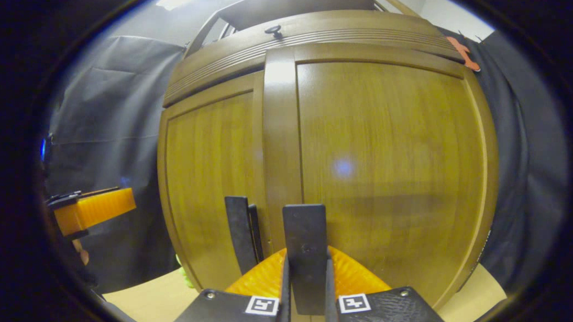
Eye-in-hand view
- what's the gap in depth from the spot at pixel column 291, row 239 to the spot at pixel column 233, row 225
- about 0.052 metres
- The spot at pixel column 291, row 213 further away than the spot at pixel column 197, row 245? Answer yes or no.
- no
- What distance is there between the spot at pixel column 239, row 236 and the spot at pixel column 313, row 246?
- about 0.089 metres
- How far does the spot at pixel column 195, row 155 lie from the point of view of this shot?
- about 0.252 metres
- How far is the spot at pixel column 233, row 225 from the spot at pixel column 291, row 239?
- about 0.081 metres
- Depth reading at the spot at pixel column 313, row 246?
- about 0.116 metres
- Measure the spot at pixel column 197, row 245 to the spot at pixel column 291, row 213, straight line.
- about 0.250 metres
